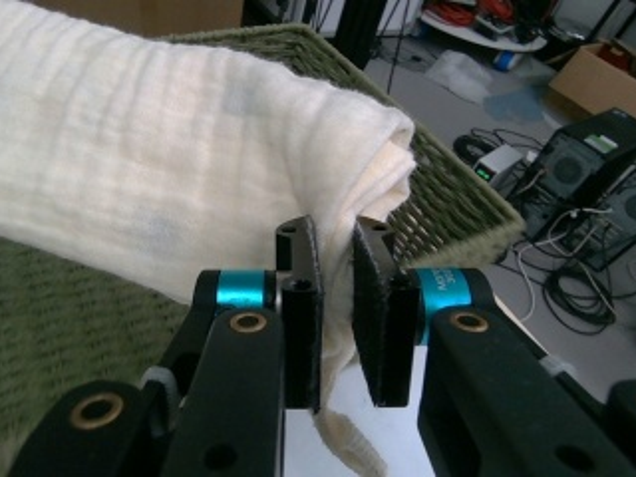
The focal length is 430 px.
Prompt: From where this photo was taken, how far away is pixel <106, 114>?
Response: The estimated depth of pixel <106, 114> from the camera is 14.9cm.

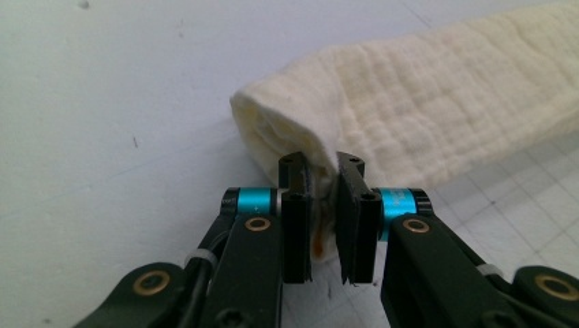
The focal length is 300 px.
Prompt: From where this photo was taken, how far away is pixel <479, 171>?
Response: The estimated depth of pixel <479, 171> from the camera is 12.7cm.

